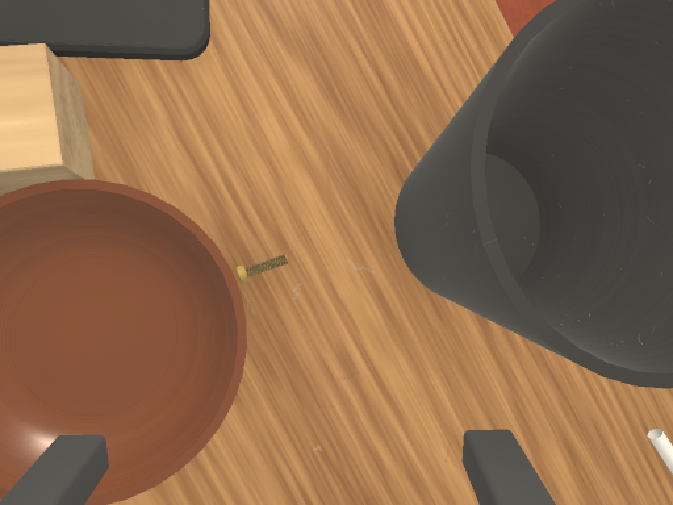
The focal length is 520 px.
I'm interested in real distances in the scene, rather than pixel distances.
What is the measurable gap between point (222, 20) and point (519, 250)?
0.458ft

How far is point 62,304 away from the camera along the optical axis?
17.1 centimetres

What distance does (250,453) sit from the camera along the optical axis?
7.21 inches

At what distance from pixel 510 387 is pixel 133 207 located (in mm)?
152

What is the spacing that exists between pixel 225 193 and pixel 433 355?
97mm

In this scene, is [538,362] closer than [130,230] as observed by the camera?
No

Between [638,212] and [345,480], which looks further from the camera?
[345,480]

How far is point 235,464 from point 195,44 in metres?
0.15

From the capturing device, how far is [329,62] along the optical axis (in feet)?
0.64

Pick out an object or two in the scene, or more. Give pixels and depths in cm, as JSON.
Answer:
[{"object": "cube", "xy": [40, 120], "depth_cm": 14.4}, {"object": "bolt", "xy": [259, 268], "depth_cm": 18.2}, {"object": "cup", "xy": [560, 191], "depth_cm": 19.0}, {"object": "bowl", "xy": [113, 332], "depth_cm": 17.3}]

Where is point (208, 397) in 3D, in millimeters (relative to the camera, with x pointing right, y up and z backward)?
(-41, -47, -167)

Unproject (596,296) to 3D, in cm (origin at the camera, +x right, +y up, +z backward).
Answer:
(7.9, -1.3, -16.0)

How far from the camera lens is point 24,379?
0.17m

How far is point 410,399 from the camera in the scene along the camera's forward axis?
0.19 metres

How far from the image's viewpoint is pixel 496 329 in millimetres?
202

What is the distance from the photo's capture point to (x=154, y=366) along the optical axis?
17.5 cm

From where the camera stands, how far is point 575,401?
206 millimetres

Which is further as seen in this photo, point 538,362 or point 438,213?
point 538,362
